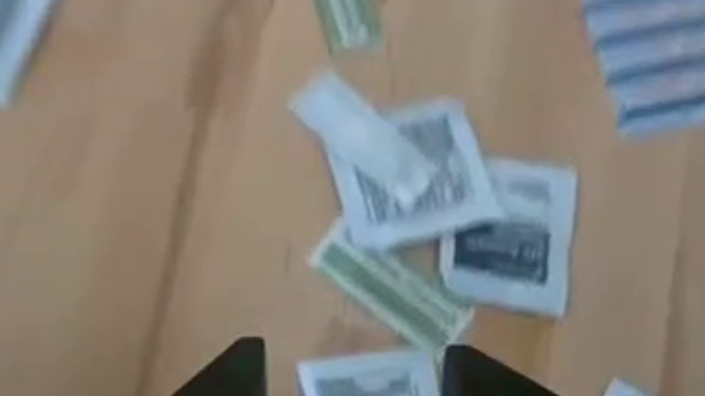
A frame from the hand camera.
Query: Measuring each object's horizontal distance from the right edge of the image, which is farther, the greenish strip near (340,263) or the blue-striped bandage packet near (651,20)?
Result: the greenish strip
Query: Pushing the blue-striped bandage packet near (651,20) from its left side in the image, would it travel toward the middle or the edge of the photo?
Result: the edge
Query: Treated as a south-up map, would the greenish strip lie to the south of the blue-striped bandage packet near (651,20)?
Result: no
